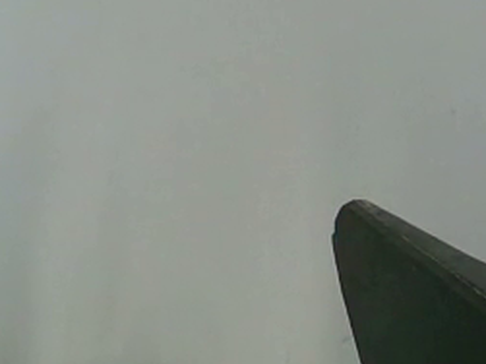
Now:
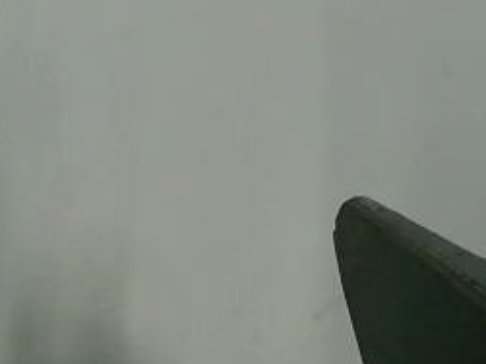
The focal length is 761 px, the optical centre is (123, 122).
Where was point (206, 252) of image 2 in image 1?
[237, 286]
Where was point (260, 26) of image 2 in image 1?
[279, 80]
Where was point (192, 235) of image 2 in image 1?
[223, 270]
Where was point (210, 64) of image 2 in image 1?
[233, 116]
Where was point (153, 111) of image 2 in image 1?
[181, 159]
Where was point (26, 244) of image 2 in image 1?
[59, 288]
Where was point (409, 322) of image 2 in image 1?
on the gripper
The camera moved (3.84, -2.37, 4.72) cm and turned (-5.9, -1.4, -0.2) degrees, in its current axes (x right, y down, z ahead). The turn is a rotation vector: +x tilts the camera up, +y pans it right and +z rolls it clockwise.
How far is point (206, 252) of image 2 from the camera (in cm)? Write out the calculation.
Same point in image 1: (237, 286)
Lens distortion: small
Corrected for the turn = (237, 286) rotated by (5.9, 1.4, 0.2) degrees = (254, 206)
Parallax in x = 254 - 206 = 48 px
Pixels from centre = 254 - 123 = 131 px
Depth = (focal length * move right - pixels from centre * move ahead) / parallax = (761 * 3.84 - 131 * 4.72) / 48 = (2922.24 - 618.32) / 48 = 2303.92 / 48 = 48.0 cm
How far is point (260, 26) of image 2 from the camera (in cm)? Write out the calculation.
Same point in image 1: (279, 80)
Lens distortion: small
Corrected for the turn = (279, 80) rotated by (5.9, 1.4, 0.2) degrees = (301, 1)
Parallax in x = 301 - 260 = 41 px
Pixels from centre = 301 - 123 = 178 px
Depth = (focal length * move right - pixels from centre * move ahead) / parallax = (761 * 3.84 - 178 * 4.72) / 41 = (2922.24 - 840.16) / 41 = 2082.08 / 41 = 50.8 cm
